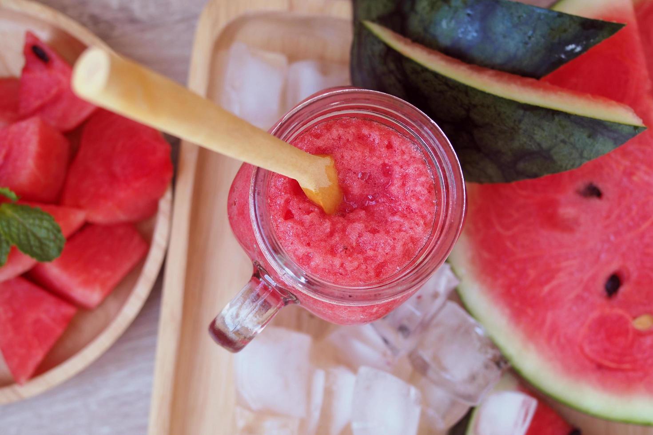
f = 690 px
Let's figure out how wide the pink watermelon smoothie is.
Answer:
approximately 5.5 cm
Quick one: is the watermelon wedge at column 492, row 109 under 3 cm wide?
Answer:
no
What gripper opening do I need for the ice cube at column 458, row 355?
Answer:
approximately 3.0 cm
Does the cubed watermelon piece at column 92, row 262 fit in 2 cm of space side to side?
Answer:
no
